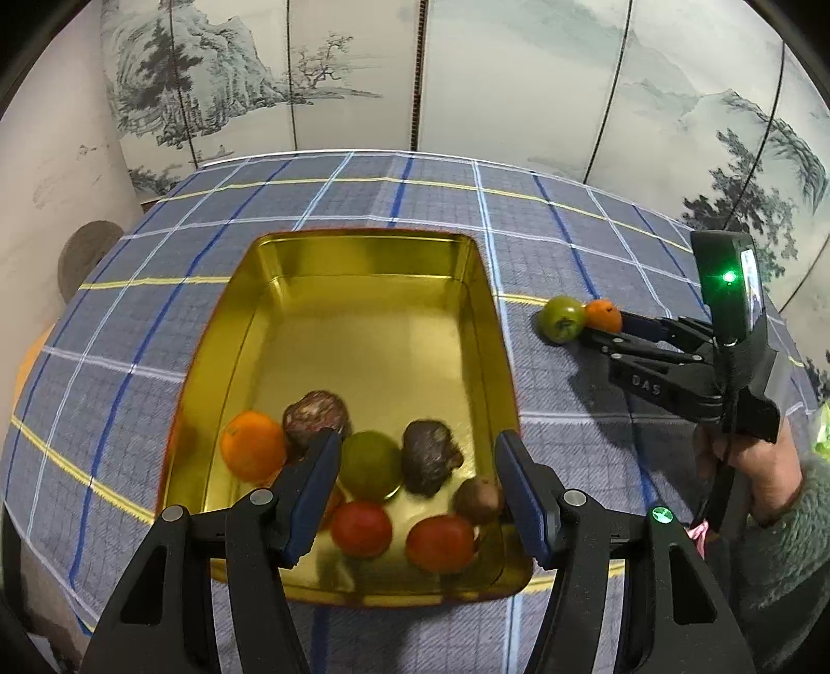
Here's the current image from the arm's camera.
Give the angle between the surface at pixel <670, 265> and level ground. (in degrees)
0

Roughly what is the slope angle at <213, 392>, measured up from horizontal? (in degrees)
90

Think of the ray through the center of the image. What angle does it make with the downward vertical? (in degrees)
38

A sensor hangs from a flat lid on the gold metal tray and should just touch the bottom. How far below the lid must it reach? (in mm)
45

